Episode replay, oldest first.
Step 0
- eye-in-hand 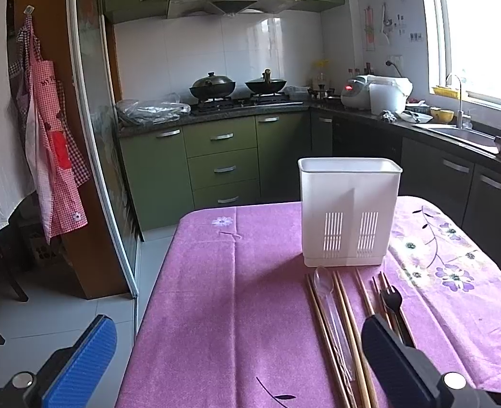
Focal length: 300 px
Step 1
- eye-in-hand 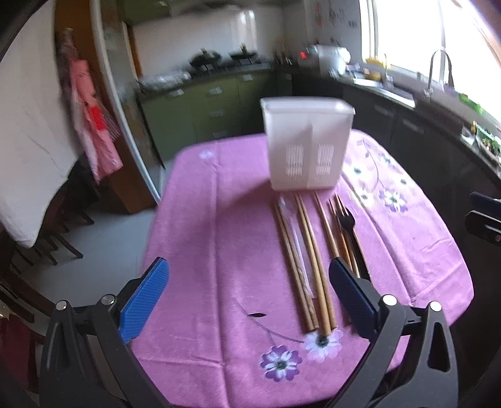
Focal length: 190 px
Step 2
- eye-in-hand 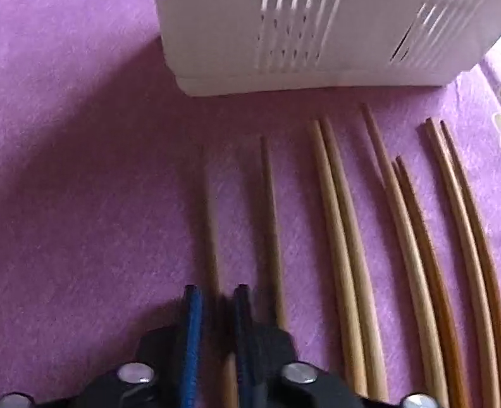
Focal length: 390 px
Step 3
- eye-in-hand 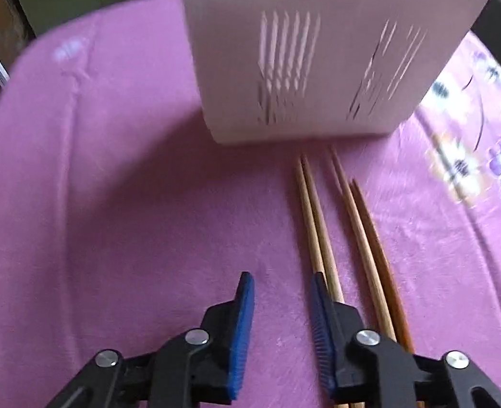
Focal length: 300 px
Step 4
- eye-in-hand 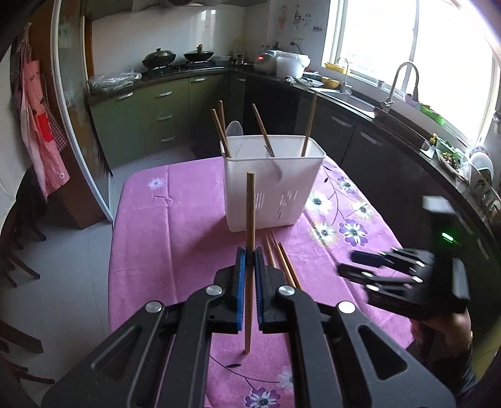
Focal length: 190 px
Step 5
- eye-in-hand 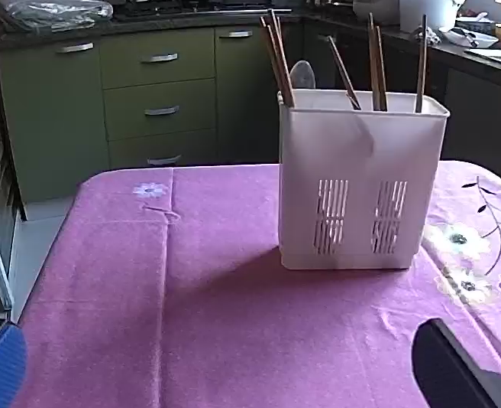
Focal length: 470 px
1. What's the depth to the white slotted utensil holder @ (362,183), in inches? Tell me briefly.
It's 15.5 inches away.
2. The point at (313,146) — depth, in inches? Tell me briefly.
Maybe 14.8 inches.
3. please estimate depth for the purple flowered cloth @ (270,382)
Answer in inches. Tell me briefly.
It's about 12.6 inches away.
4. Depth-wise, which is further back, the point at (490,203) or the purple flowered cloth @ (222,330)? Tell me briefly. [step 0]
It would be the point at (490,203).
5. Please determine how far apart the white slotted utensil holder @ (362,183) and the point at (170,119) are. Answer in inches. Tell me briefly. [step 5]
Straight line: 63.7 inches.
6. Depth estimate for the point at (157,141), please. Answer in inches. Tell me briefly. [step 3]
Around 7.4 inches.
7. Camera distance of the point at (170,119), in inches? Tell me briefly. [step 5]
75.4 inches.
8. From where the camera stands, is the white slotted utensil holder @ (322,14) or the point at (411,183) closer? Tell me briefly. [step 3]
The white slotted utensil holder @ (322,14) is closest.
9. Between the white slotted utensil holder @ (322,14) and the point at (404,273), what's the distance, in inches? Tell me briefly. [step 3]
approx 5.7 inches
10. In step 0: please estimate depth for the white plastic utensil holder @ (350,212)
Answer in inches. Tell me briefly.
15.7 inches, roughly.
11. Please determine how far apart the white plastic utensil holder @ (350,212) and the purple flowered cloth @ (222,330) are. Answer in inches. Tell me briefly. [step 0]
I get 9.2 inches.
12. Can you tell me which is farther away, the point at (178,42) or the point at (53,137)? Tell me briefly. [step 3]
The farther one is the point at (178,42).
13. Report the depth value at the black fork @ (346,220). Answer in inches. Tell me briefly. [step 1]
Around 10.9 inches.
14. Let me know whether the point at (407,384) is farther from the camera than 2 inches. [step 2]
Yes.
